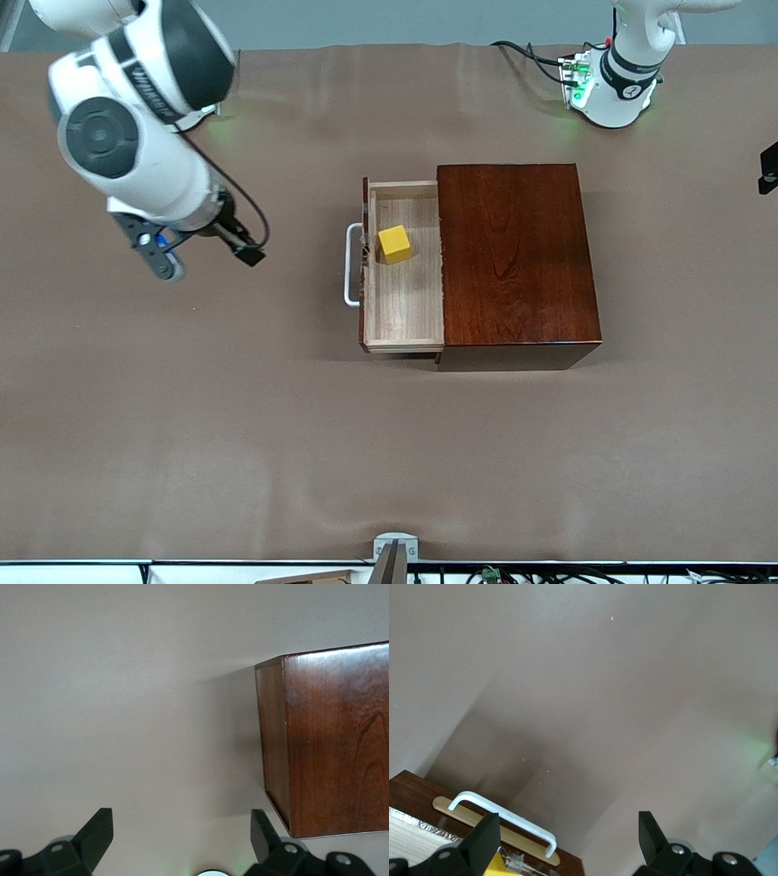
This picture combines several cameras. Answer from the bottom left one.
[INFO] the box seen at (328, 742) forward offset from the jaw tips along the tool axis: 0.248 m
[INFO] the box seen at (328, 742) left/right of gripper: Right
